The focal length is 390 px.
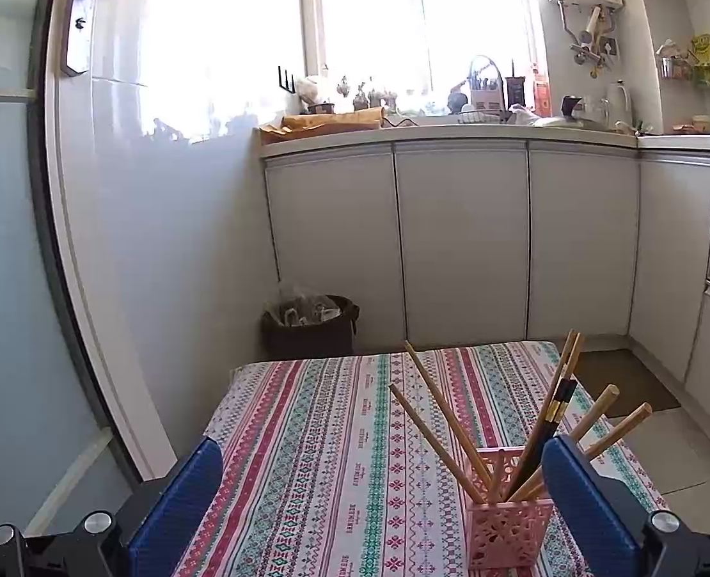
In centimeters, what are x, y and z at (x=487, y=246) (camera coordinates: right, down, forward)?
(40.3, -13.5, 116.3)

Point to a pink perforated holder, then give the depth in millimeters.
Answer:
(510, 530), 267 millimeters

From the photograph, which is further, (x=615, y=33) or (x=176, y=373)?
(x=615, y=33)

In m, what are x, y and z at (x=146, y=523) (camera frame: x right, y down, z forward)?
(-0.042, 0.044, 0.059)

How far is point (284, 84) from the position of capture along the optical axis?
4.524 feet

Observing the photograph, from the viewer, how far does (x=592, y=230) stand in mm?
1091

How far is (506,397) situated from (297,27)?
5.883ft

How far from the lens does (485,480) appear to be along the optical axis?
0.987 ft

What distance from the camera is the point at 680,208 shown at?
80.8 cm

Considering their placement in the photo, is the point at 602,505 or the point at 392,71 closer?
the point at 602,505

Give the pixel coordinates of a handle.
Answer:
(81,9)

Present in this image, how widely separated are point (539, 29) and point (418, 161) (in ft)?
3.535

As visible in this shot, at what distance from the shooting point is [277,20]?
1281mm

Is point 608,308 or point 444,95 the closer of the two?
point 608,308

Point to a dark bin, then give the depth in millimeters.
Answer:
(311, 329), 1020 millimeters

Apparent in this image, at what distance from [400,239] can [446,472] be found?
85.0 centimetres

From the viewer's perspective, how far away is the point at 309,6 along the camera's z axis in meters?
1.586

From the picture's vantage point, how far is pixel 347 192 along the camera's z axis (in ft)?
3.852

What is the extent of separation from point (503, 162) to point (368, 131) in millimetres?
407

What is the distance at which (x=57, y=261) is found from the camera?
306 millimetres
